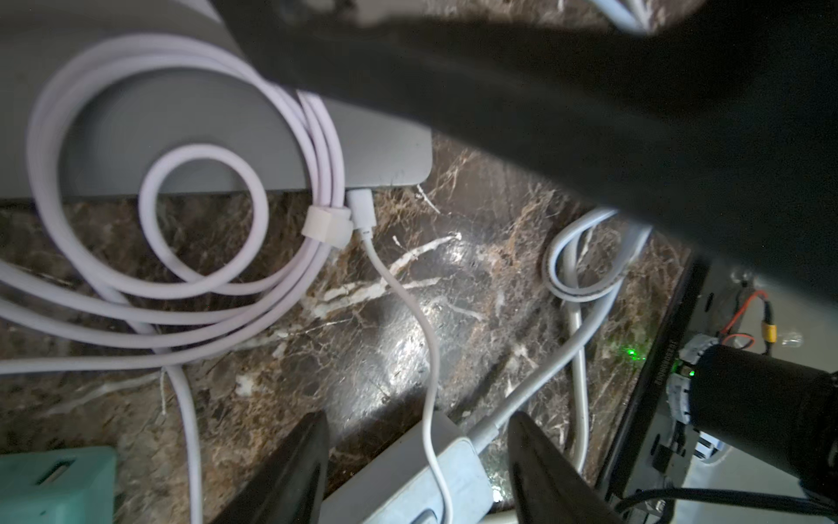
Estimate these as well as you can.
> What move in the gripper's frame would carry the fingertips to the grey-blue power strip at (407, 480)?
0.3 centimetres to the left, then 4.5 centimetres down, then 0.9 centimetres forward
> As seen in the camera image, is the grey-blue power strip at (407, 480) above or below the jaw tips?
below
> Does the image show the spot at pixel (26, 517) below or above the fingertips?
below
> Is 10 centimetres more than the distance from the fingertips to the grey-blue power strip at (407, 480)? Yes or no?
yes
